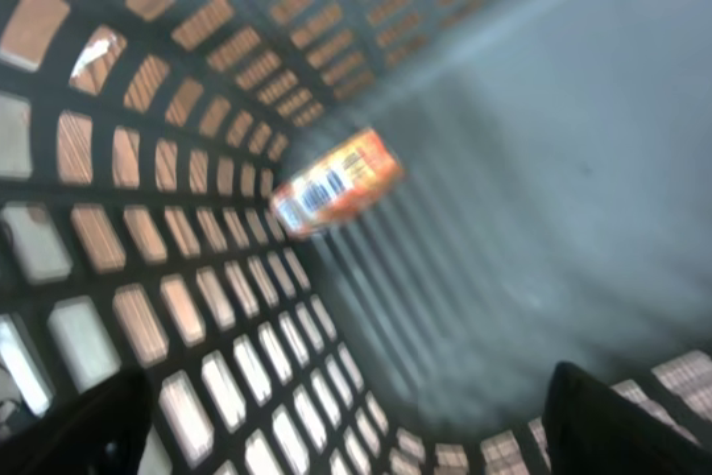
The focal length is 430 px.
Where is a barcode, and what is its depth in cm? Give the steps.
Pixel: (336, 184)
Edges: (303, 204), (340, 177)
Apparent size = √((340 - 303)² + (204 - 177)²) = 46 px
Physical size ≈ 2.6 cm
Distance from the camera = focal length × physical size / apparent size = 430 × 2.6 / 46 = 24.3 cm
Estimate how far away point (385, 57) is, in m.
0.257
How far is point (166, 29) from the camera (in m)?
0.164
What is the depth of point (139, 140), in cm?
18.6
